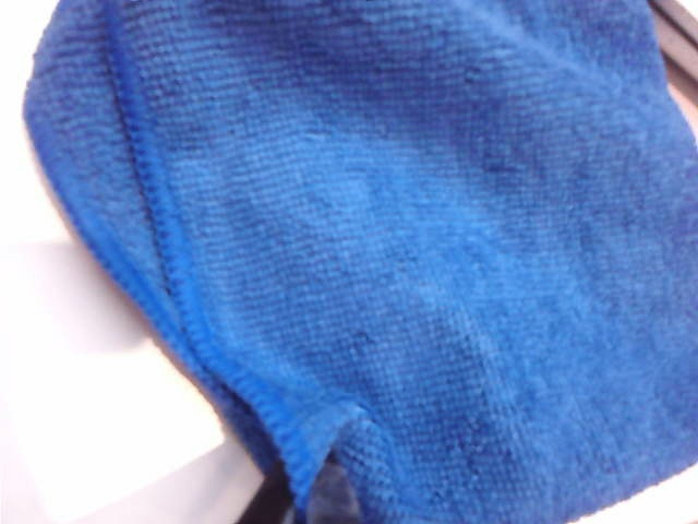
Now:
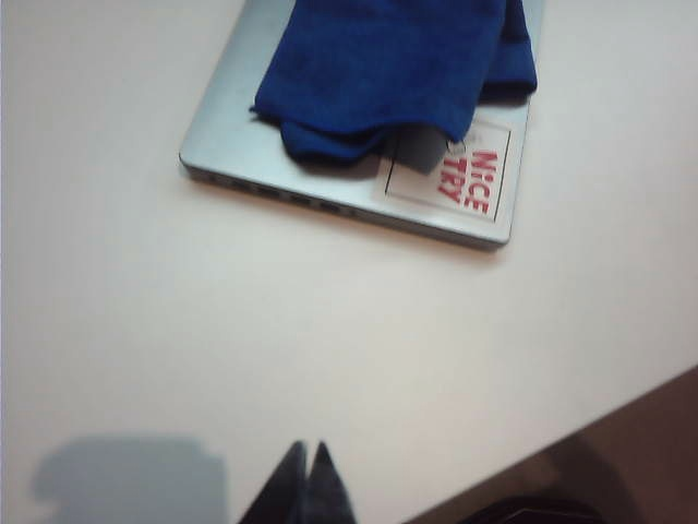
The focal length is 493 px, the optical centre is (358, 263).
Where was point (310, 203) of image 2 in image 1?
out of view
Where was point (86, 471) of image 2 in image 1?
out of view
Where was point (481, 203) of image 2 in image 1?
out of view
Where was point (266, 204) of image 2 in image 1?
out of view
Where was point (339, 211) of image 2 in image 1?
out of view
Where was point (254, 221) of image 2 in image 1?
out of view
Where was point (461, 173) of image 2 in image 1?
out of view
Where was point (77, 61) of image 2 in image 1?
out of view
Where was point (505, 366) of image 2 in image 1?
out of view
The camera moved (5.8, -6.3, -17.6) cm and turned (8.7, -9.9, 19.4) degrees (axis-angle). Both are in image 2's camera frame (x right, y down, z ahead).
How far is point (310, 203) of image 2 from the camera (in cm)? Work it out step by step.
In image 1: out of view, so can't triangulate
Estimated depth ≈ 34.3 cm
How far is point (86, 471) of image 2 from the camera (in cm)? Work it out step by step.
In image 1: out of view, so can't triangulate
Estimated depth ≈ 27.8 cm
